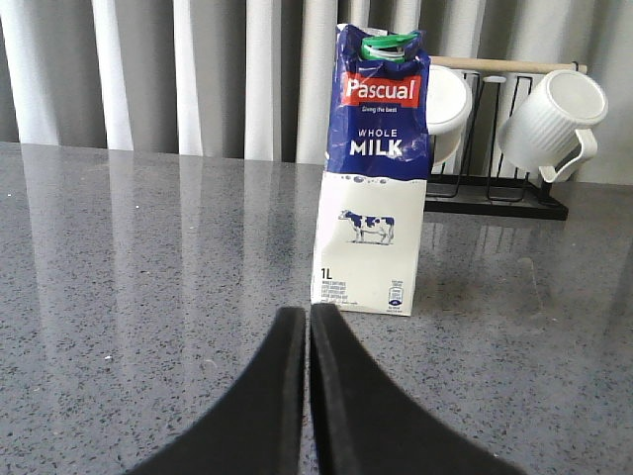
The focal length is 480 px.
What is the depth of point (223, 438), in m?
0.06
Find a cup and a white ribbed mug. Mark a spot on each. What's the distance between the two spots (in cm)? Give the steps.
Cup: at (449, 94), depth: about 53.0 cm
White ribbed mug: at (555, 121), depth: about 52.4 cm
Difference across the image: about 11.6 cm
Depth difference = 53.0 - 52.4 = 0.6 cm
Straight-line distance = sqrt(difference across the image^2 + depth difference^2) = sqrt(11.6^2 + 0.6^2) = 11.6 cm
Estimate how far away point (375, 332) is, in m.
0.34
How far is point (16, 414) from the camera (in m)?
0.26
